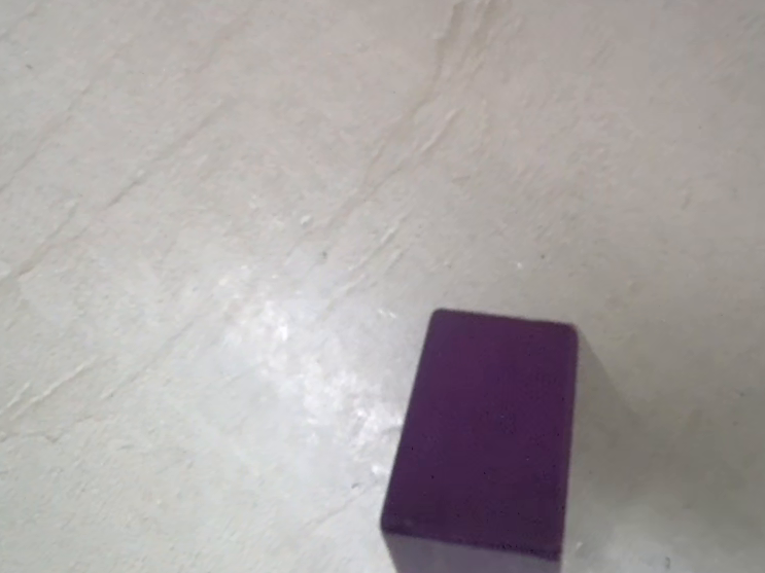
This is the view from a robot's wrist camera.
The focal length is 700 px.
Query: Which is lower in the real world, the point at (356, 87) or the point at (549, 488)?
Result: The point at (356, 87).
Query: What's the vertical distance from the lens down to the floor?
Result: Roughly 135 millimetres.
